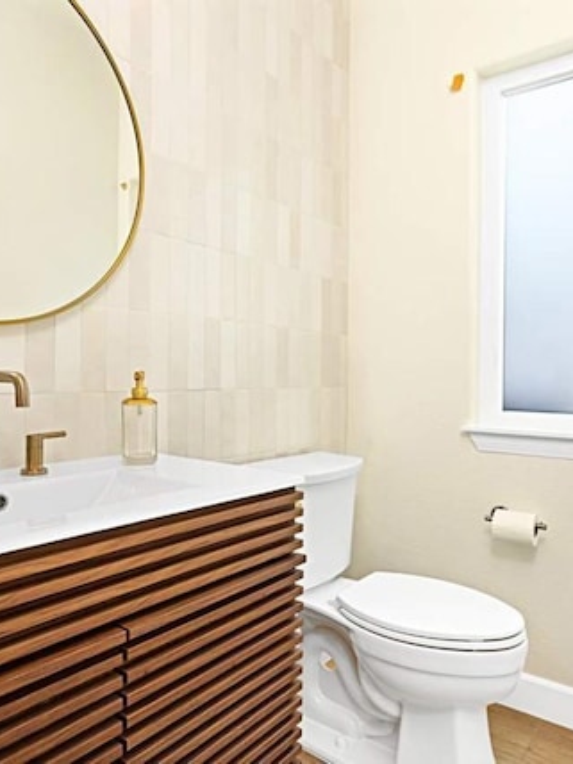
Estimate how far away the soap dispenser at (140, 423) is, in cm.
139.7
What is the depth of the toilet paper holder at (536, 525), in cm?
197.6
